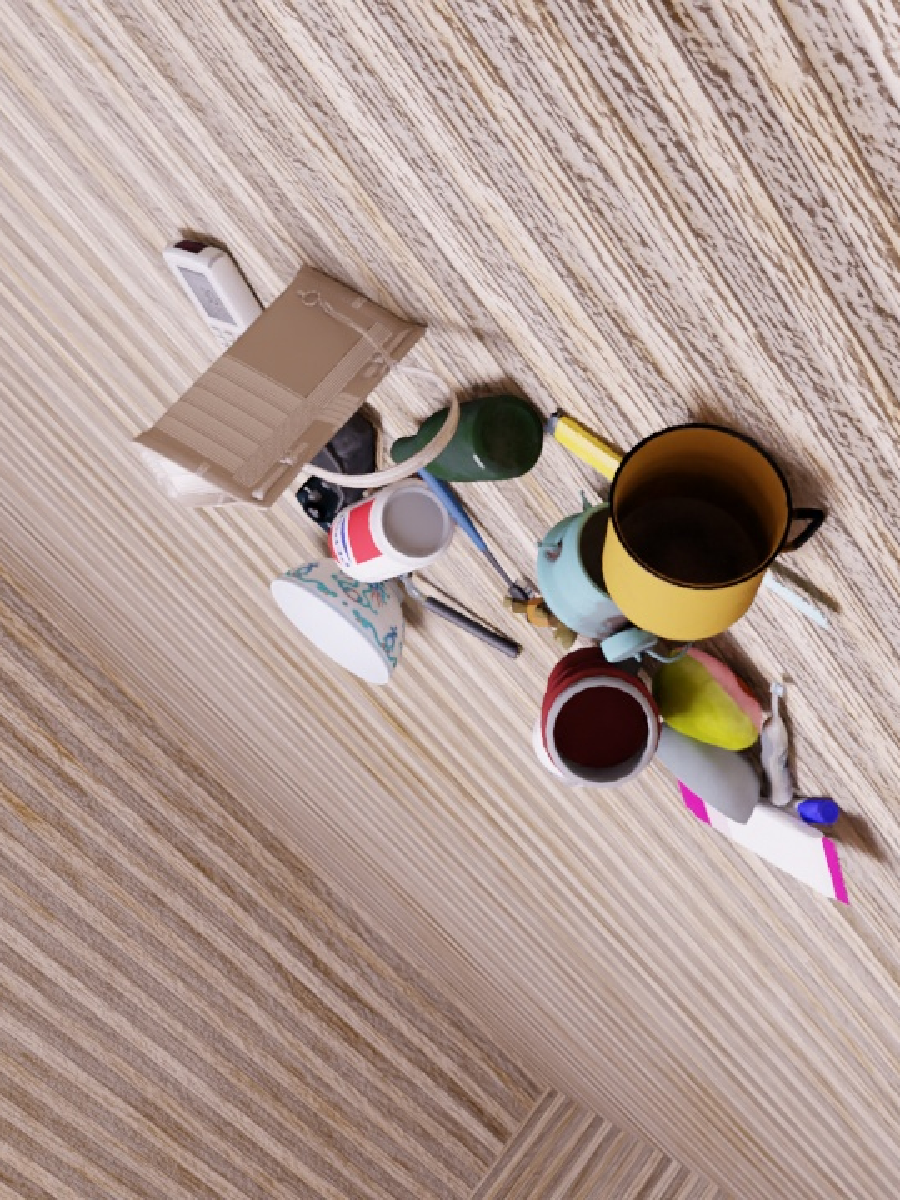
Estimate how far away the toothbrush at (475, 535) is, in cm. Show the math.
Edges: (423, 470), (525, 600)
Real size across the line of sight ≈ 13.1 cm
Size in the image = sqrt((525 - 423)^2 + (600 - 470)^2) = 165 px
Focal length ≈ 1530 px
Depth = focal length * real size / size in the image = 1530 * 13.1 / 165 = 121.5 cm
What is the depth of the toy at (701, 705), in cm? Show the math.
Edges: (653, 676), (759, 735)
Real size across the line of sight ≈ 9.0 cm
Size in the image = sqrt((759 - 653)^2 + (735 - 676)^2) = 121 px
Depth = focal length * real size / size in the image = 1530 * 9.0 / 121 = 113.8 cm
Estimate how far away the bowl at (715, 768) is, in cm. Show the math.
Edges: (660, 737), (760, 801)
Real size across the line of sight ≈ 9.3 cm
Size in the image = sqrt((760 - 660)^2 + (801 - 737)^2) = 119 px
Depth = focal length * real size / size in the image = 1530 * 9.3 / 119 = 119.6 cm
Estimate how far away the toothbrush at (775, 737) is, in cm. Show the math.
Edges: (772, 682), (781, 807)
Real size across the line of sight ≈ 9.3 cm
Size in the image = sqrt((781 - 772)^2 + (807 - 682)^2) = 125 px
Depth = focal length * real size / size in the image = 1530 * 9.3 / 125 = 113.8 cm
